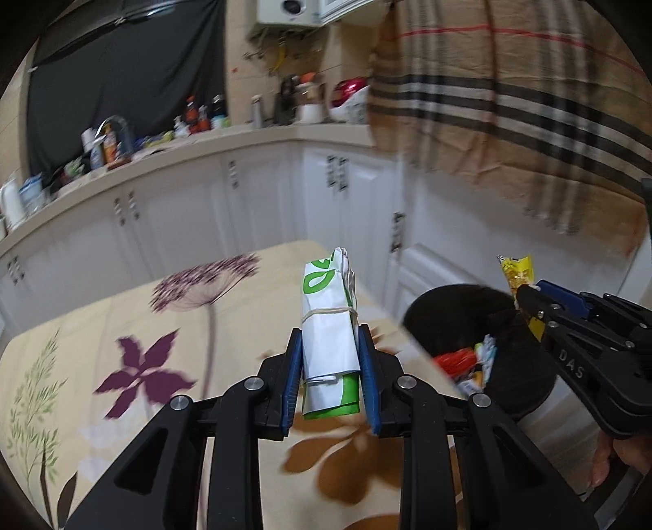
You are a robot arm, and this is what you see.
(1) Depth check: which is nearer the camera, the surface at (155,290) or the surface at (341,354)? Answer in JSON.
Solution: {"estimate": "surface at (341,354)"}
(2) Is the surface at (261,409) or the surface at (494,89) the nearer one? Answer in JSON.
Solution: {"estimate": "surface at (261,409)"}
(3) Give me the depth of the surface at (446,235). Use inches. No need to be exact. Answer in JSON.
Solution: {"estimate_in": 21}
